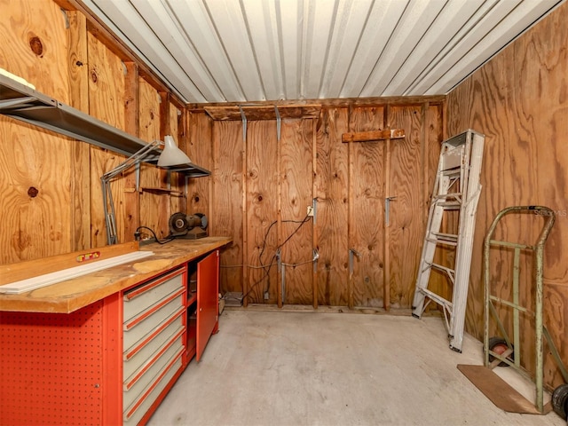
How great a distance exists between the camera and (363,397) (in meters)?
1.34

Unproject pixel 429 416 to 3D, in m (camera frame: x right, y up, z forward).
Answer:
(0.88, -1.23, 1.22)

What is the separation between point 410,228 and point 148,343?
2.74m

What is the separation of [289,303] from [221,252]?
1119 mm

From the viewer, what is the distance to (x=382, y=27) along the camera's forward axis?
148cm

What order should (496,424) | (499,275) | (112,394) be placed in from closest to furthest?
(112,394) < (496,424) < (499,275)

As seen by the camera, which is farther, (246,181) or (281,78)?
(246,181)

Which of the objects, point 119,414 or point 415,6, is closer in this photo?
point 119,414

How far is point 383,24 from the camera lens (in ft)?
4.79

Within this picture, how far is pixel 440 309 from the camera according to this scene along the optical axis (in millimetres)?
2424

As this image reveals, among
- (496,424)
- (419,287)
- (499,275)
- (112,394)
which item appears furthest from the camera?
(419,287)

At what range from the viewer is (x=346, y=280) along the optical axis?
2551mm

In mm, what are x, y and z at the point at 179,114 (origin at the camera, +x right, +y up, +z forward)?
(-1345, 1265, 2600)

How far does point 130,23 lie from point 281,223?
7.14ft

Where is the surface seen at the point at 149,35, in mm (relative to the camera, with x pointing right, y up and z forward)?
(-1056, 1391, 1583)

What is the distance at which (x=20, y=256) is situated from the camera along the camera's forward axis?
44.5 inches

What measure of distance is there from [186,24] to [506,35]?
95.9 inches

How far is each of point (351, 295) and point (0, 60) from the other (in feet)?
10.8

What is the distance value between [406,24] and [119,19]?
207 centimetres

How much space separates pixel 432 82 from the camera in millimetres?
2150

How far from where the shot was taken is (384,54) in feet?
5.79

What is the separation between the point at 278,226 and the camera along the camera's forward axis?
254cm

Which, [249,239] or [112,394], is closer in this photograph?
[112,394]
